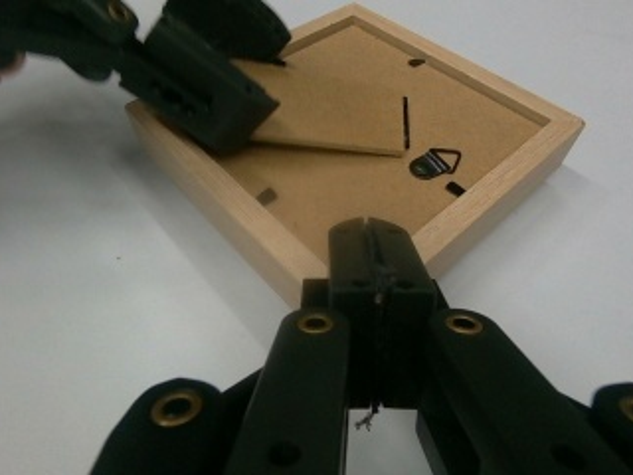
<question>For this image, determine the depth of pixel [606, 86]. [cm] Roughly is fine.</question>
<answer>22 cm</answer>
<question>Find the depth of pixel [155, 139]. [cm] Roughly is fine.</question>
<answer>15 cm</answer>
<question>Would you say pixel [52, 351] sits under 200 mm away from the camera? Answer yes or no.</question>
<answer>yes</answer>
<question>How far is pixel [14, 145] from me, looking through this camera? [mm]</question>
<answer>193 mm</answer>
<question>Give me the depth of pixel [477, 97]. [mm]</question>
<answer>167 mm</answer>
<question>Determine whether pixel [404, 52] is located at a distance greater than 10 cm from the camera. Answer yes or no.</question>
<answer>yes</answer>
